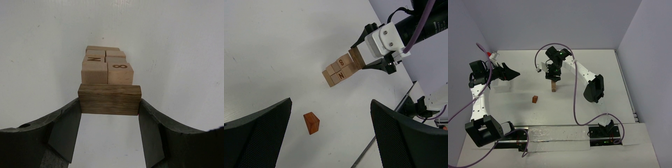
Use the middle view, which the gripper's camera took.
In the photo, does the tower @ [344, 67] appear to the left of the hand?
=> no
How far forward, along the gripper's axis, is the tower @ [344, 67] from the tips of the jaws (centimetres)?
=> It's 20.7 cm.
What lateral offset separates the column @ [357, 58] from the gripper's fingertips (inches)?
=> It comes to 2.4 in right.
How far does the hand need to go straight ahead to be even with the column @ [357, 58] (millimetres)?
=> It's 209 mm.
